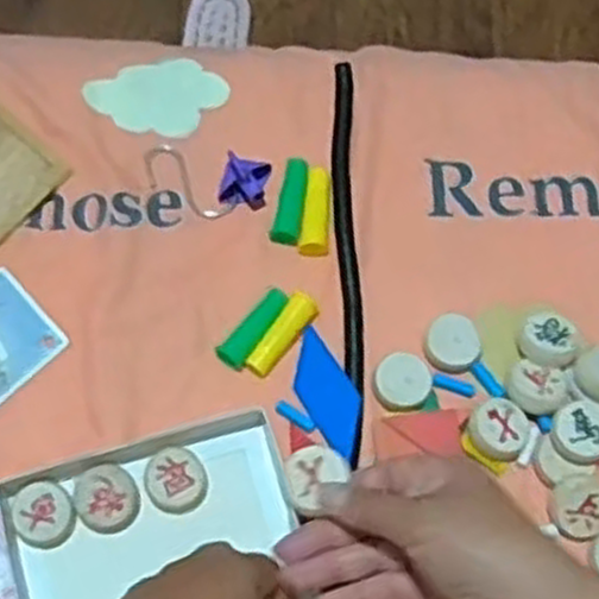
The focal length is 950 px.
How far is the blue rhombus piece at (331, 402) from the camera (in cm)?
58.1
